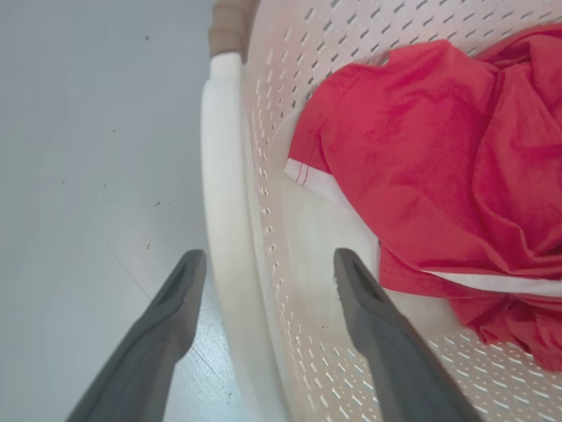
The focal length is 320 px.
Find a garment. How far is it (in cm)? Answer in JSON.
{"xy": [506, 158], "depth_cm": 18.4}
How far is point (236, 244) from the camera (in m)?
0.081
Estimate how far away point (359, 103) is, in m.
0.199
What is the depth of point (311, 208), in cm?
22.2
